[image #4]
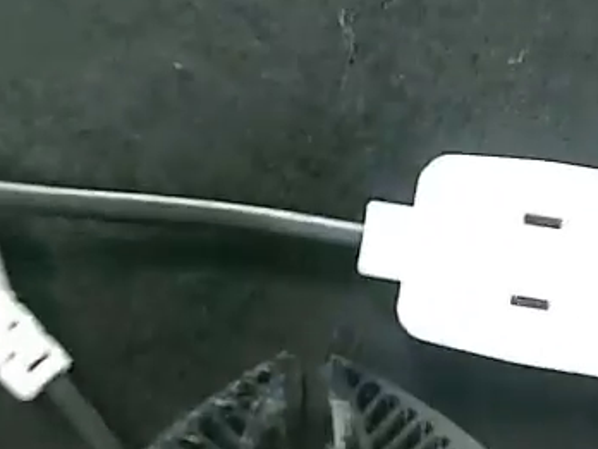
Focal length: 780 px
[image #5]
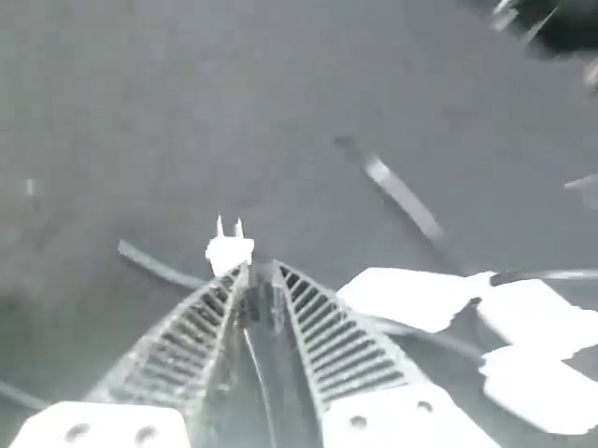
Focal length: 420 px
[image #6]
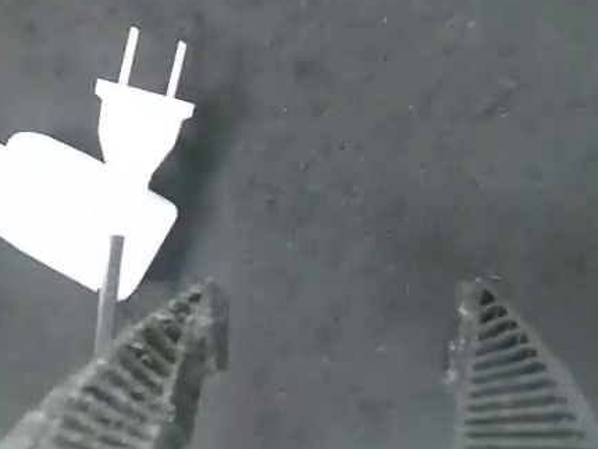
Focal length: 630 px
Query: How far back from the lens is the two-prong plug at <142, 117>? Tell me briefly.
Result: Estimated at 168 millimeters.
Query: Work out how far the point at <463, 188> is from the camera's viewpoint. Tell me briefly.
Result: It's about 202 millimeters away.
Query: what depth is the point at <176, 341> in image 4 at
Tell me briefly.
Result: I'd estimate 137 millimeters.
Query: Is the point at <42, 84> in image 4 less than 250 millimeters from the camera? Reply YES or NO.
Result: YES
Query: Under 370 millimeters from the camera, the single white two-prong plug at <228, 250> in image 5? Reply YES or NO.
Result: YES
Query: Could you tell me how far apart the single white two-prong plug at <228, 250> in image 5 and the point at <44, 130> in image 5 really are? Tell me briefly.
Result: About 134 millimeters, straight-line.
